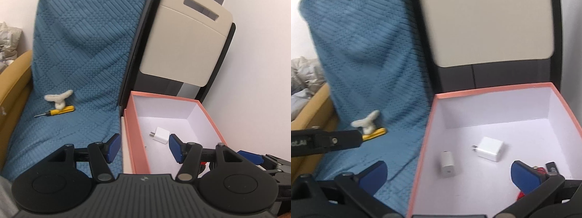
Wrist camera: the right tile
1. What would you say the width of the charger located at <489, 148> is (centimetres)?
Somewhere near 5.9 cm.
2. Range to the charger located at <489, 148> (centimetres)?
Somewhere near 43.0 cm.
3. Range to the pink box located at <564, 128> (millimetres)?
It's roughly 386 mm from the lens.
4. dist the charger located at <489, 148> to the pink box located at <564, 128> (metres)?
Estimated: 0.183 m.
